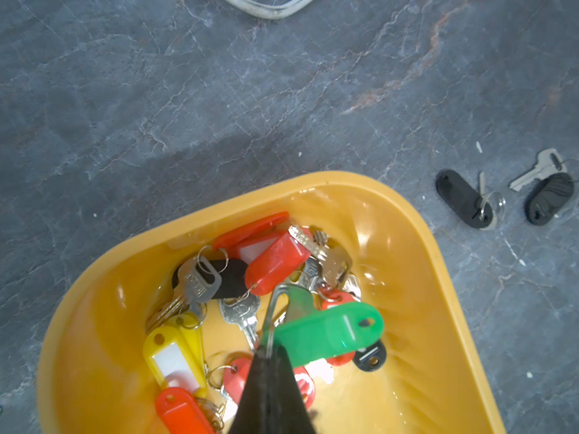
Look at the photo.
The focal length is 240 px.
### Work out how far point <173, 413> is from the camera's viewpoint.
13 centimetres

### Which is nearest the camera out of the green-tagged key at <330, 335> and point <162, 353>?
the green-tagged key at <330, 335>

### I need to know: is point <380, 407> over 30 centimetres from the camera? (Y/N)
N

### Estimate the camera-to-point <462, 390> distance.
12 centimetres

